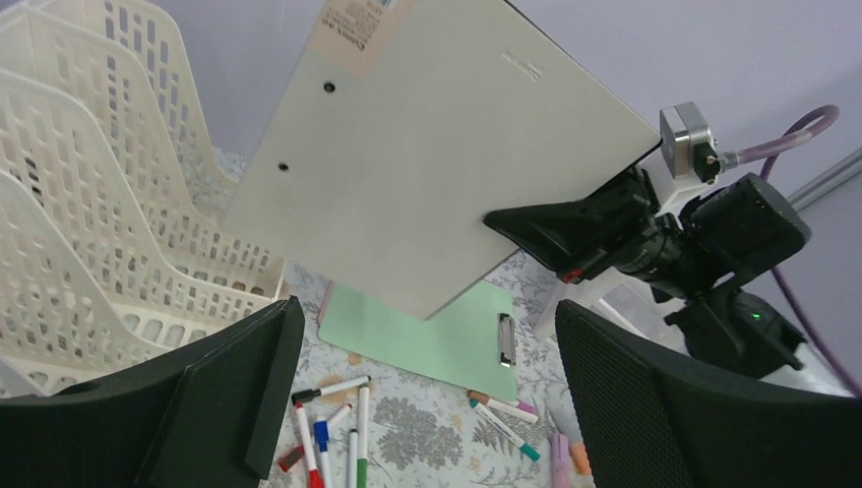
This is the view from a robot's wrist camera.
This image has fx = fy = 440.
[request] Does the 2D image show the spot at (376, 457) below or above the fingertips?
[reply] below
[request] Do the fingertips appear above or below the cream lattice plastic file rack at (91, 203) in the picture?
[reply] below
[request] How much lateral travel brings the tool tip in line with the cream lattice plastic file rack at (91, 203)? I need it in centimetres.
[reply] 29.7cm to the left
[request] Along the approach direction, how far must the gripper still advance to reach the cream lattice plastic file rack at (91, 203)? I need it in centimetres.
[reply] 19.2cm
